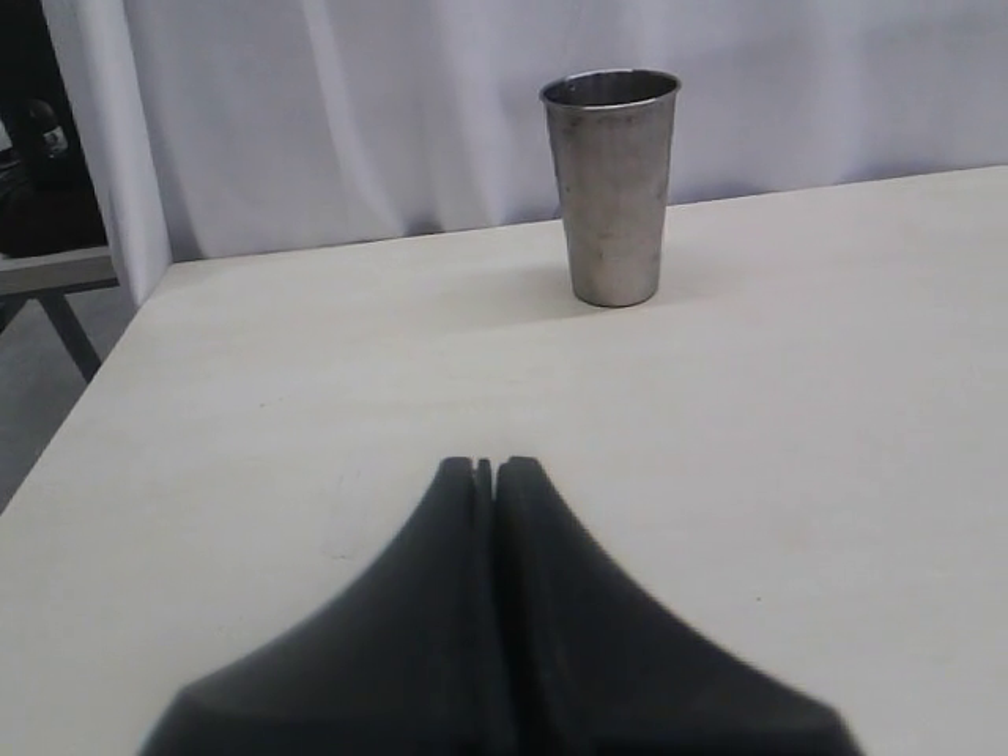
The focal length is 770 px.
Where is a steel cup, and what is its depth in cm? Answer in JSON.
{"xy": [613, 180], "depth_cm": 48.5}
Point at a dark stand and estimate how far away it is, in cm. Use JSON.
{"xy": [48, 268], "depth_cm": 78.0}
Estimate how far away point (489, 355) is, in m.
0.511
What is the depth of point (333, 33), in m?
0.604
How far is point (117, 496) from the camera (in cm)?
43.2
